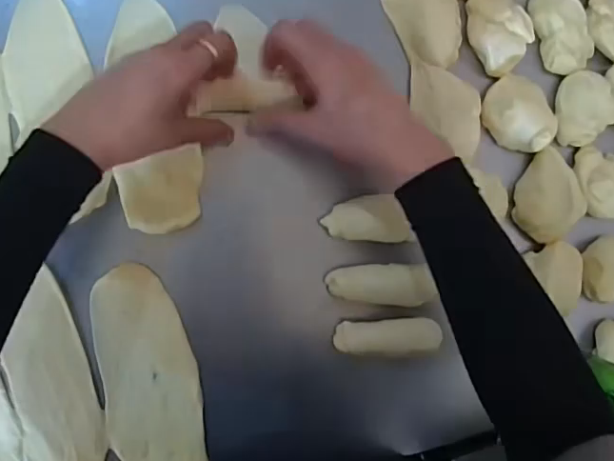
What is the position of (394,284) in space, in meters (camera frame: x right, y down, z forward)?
(0.068, 0.041, 0.449)

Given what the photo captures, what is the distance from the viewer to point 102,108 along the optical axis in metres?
0.34

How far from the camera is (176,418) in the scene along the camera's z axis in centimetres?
43.4

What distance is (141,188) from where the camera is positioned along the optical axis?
426 millimetres

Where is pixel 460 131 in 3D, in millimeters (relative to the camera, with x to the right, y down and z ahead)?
(120, -77, 443)

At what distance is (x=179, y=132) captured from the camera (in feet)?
1.22

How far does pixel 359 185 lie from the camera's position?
19.79 inches

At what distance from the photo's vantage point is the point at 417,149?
1.222 feet

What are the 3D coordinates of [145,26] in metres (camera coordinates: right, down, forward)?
(-0.122, -0.158, 0.420)

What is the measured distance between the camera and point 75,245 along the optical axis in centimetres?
42.2

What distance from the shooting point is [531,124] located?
45.2 centimetres

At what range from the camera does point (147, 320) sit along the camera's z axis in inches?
16.91
